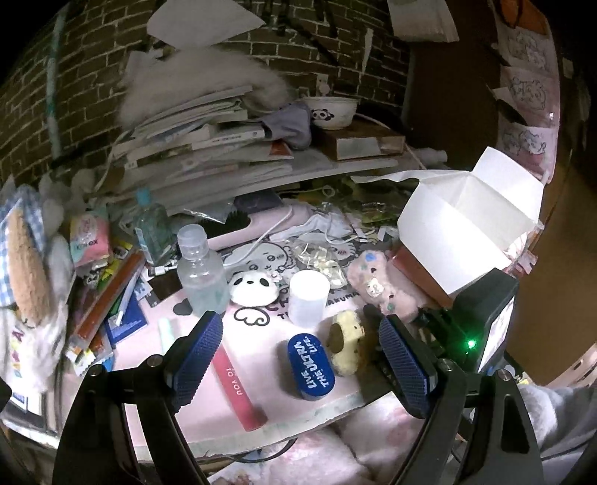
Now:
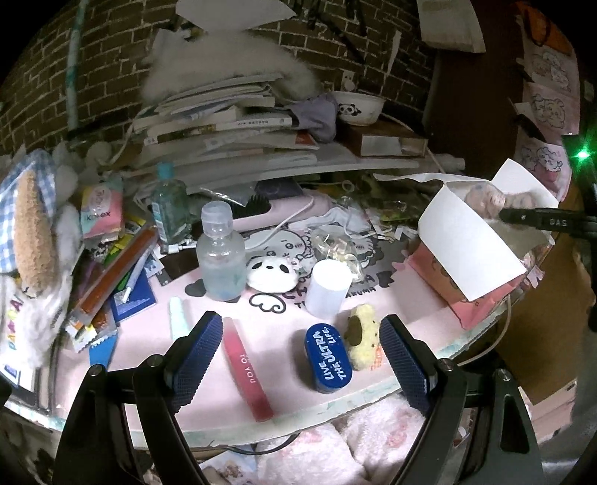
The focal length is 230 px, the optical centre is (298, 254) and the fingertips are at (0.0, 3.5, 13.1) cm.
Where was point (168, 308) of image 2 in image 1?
[158, 328]
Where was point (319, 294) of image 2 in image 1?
[299, 304]
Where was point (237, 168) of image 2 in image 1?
[214, 185]
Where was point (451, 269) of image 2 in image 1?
[432, 267]
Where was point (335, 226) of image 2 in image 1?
[316, 233]
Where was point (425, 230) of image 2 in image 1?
[405, 229]
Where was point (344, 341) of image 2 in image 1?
[326, 349]
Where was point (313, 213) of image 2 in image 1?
[294, 223]
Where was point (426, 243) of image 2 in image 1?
[405, 243]
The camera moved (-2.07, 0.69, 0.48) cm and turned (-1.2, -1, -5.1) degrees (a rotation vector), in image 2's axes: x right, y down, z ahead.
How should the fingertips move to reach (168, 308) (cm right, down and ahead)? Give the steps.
Match in image 1: (158, 328)
Lens distortion: too large to triangulate
Depth by eye ~ 21.8 cm
Right of the camera ~ -14.2 cm
Down from the camera ~ 6.0 cm
From the fingertips = (right, down, depth) - fingertips = (-14.2, 6.0, 21.8) - (0.0, 3.5, 13.1) = (-14.2, 2.5, 8.7) cm
Is that point where the fingertips would close? no
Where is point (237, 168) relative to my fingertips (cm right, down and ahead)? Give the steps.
Match in image 1: (214, 185)
Lens distortion: too large to triangulate
Depth by eye ~ 31.5 cm
Right of the camera ~ -8.9 cm
Down from the camera ~ -12.7 cm
From the fingertips = (right, down, depth) - fingertips = (-8.9, -12.7, 31.5) - (0.0, 3.5, 13.1) = (-8.9, -16.2, 18.4) cm
Is that point where the fingertips would close? no
